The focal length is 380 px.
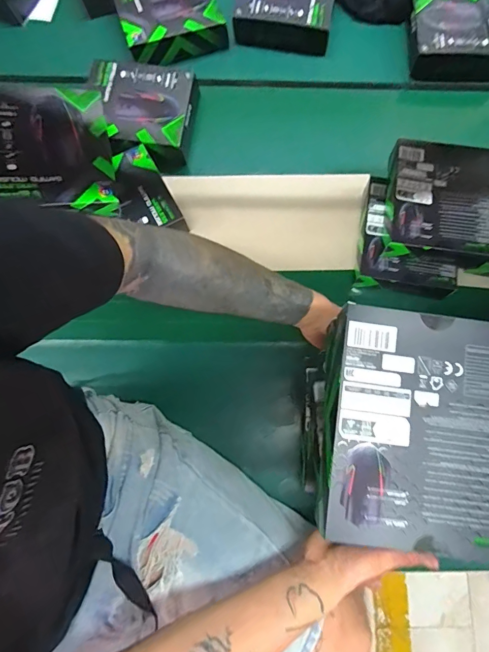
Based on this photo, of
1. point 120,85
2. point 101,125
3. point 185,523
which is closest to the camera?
point 185,523

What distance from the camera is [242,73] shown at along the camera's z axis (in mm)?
731

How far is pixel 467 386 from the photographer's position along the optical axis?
292 mm

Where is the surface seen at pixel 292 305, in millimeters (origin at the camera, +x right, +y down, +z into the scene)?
(59, -24, 447)

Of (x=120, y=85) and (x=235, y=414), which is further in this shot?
(x=120, y=85)

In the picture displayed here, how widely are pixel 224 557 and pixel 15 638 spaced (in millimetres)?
203

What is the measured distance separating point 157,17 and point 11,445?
786 millimetres

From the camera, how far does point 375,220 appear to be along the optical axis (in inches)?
23.72

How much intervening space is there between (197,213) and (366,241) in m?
0.300

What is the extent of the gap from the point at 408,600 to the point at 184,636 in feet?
3.772

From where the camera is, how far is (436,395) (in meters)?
0.295

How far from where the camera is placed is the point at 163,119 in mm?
663

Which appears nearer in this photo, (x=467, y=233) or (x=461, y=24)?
(x=467, y=233)

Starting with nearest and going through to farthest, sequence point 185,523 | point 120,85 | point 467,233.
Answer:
point 185,523
point 467,233
point 120,85

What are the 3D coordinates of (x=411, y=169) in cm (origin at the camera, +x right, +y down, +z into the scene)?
(26.0, -24.2, 56.3)

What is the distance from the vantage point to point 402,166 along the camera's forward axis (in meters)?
0.561

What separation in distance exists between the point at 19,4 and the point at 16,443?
0.892 meters

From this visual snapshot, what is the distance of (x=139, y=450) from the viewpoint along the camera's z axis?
0.469m

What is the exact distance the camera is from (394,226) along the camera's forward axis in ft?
1.790

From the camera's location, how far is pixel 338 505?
287mm

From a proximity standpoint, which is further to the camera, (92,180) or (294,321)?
(92,180)

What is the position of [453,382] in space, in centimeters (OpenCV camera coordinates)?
(17.0, 4.6, 29.4)

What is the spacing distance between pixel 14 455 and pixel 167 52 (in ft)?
2.444
